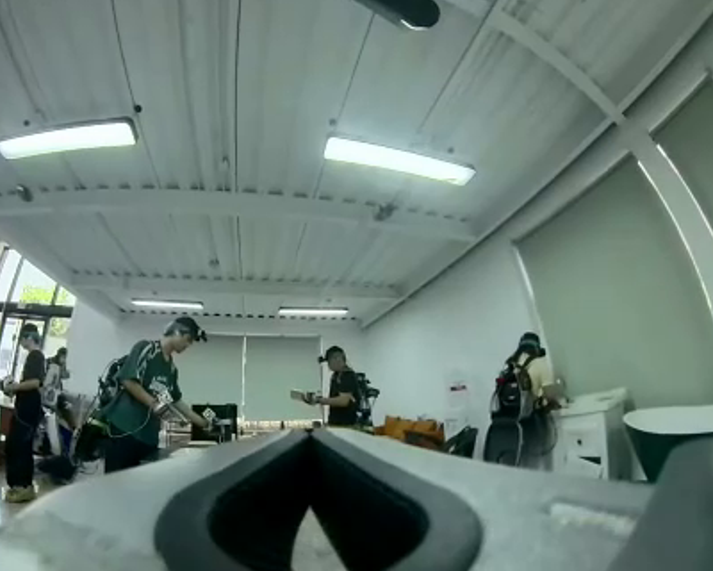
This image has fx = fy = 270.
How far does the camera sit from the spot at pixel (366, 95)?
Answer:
~1.56m
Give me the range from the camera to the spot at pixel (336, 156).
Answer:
~1.62m
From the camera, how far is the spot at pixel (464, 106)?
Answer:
~1.69m
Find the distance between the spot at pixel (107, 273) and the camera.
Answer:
~2.90m
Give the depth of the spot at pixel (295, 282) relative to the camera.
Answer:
~3.89m
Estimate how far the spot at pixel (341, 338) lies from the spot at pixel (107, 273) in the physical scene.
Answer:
~4.05m
